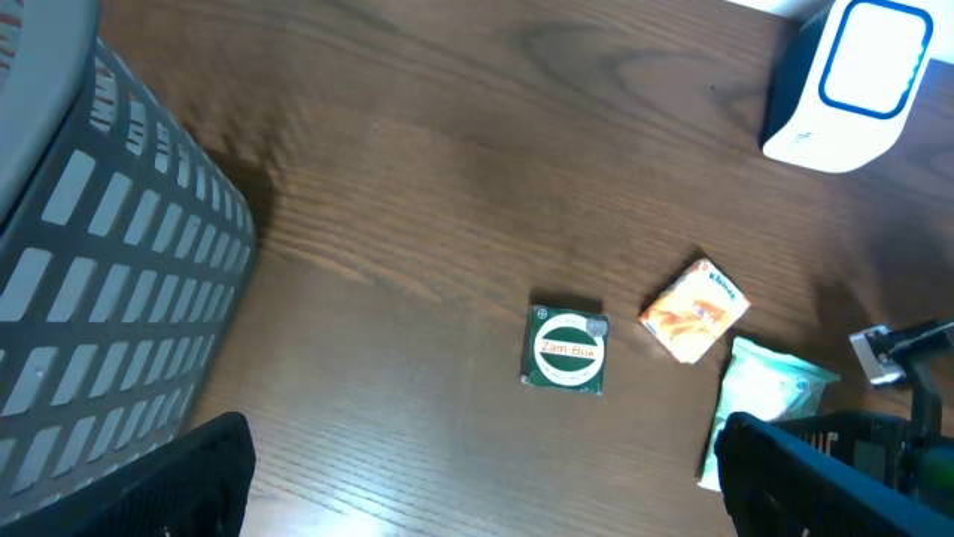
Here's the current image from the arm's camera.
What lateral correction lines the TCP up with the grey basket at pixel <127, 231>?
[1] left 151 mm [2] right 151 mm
[1]
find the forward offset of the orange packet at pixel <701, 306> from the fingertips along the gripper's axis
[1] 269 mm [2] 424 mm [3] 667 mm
[1]
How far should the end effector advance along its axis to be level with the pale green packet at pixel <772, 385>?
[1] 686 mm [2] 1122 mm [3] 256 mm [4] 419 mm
[3]
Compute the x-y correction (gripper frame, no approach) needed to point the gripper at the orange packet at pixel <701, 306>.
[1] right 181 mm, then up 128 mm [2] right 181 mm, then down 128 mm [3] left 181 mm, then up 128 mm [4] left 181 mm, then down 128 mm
[2]
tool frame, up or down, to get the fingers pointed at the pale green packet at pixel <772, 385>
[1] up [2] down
[2]
